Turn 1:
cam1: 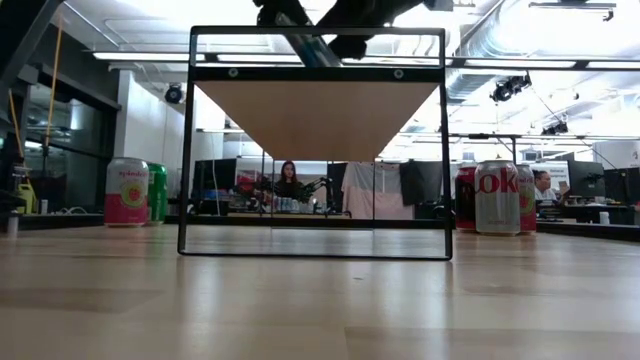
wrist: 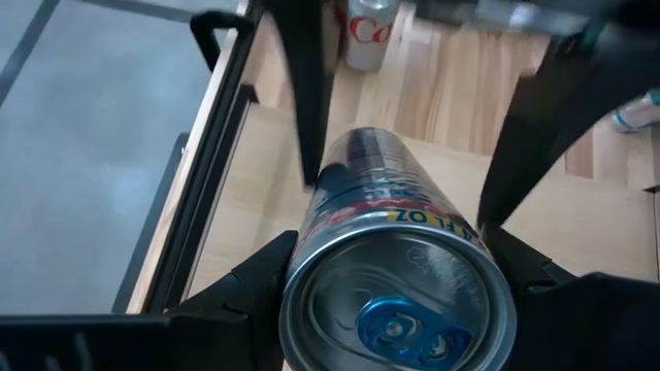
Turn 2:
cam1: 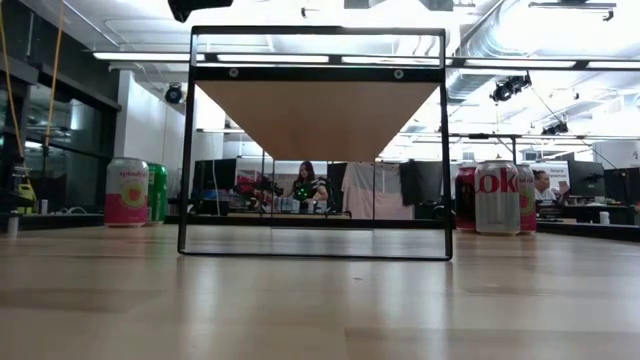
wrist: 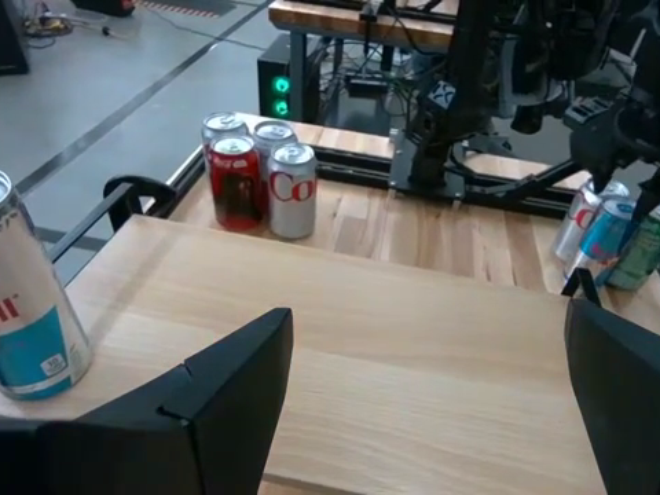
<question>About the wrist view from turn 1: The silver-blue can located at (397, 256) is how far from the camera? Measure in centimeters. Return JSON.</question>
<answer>{"result_cm": 7.0}</answer>
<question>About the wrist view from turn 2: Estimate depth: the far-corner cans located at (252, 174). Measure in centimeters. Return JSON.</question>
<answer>{"result_cm": 59.2}</answer>
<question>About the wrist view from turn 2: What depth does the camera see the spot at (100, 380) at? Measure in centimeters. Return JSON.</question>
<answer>{"result_cm": 30.2}</answer>
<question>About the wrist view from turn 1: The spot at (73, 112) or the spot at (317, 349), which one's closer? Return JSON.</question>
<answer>{"result": "spot at (317, 349)"}</answer>
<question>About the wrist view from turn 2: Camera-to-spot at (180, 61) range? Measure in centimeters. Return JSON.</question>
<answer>{"result_cm": 337.3}</answer>
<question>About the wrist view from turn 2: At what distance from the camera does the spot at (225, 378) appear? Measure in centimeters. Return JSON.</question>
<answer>{"result_cm": 7.0}</answer>
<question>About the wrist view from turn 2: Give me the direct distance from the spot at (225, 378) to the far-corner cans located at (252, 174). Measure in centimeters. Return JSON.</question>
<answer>{"result_cm": 54.1}</answer>
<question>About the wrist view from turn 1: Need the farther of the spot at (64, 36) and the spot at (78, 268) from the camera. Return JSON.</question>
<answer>{"result": "spot at (64, 36)"}</answer>
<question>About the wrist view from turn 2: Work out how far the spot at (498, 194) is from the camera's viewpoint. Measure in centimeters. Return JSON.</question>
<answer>{"result_cm": 71.8}</answer>
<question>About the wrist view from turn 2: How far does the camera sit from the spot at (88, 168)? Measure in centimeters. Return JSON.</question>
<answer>{"result_cm": 229.2}</answer>
